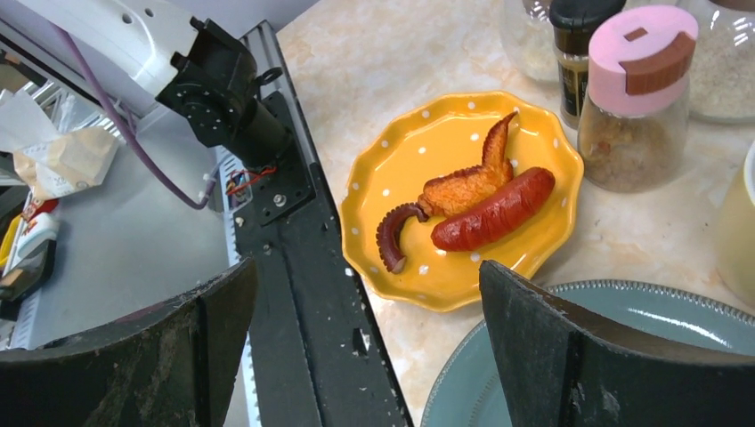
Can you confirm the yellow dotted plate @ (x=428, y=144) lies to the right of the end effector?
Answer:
yes
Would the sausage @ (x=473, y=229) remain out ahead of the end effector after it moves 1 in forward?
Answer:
yes
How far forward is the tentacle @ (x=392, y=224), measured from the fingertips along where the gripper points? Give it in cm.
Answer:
around 11.8 cm
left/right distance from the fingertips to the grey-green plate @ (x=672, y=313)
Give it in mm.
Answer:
167 mm right
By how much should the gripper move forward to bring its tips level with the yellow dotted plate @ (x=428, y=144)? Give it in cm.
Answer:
around 19.7 cm
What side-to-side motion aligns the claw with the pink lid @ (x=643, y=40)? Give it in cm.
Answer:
13.8 cm right
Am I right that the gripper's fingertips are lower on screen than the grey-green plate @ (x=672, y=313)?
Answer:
no
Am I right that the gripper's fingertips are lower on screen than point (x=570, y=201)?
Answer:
yes
